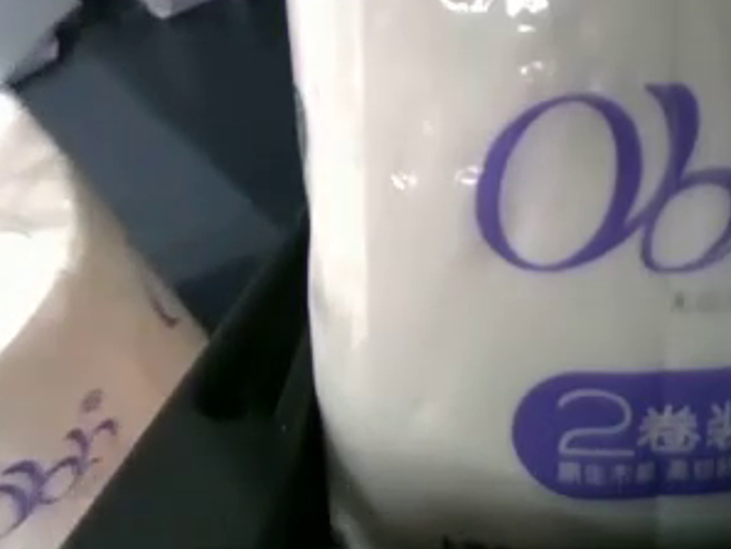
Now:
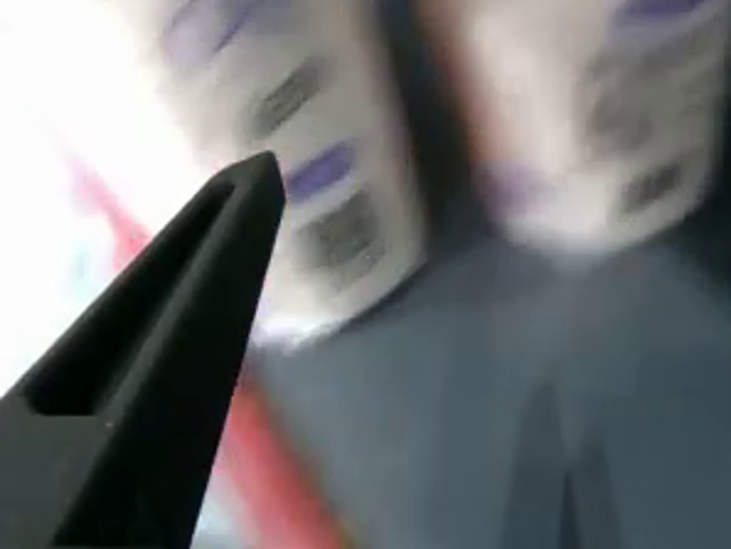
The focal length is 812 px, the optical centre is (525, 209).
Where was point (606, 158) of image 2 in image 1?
hidden
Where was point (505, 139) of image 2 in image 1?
hidden
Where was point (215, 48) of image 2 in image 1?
[3, 528]
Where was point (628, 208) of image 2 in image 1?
hidden
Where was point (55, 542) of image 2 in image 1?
on the gripper
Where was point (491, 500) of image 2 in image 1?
out of view
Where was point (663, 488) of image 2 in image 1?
out of view
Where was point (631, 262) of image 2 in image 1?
out of view
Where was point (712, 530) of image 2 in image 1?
out of view
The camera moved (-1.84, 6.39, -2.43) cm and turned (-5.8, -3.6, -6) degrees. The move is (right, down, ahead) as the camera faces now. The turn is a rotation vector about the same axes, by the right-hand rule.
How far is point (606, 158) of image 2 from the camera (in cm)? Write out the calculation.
Match in image 1: hidden, so can't triangulate
Depth by eye ≈ 23.1 cm
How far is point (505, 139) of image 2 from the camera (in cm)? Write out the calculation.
Match in image 1: hidden, so can't triangulate
Depth by eye ≈ 24.6 cm
